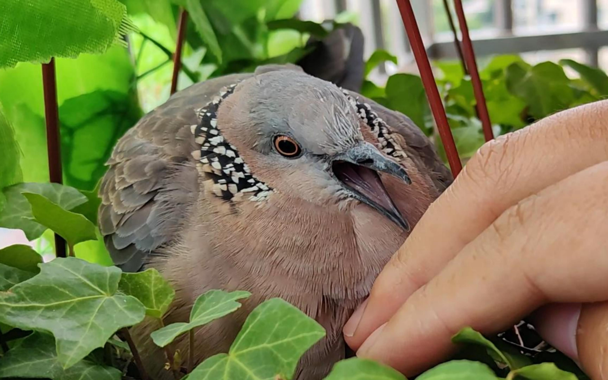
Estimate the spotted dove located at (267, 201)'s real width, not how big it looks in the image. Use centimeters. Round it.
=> I'd say 12 cm.
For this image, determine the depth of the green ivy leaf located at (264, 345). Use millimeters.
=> About 235 mm from the camera.
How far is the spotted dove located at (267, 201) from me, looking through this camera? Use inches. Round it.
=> Approximately 12 in.
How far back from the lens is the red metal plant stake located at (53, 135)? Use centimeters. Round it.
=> The camera is 31 cm from the red metal plant stake located at (53, 135).
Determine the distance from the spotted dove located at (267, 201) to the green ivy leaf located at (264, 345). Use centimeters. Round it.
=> ~9 cm
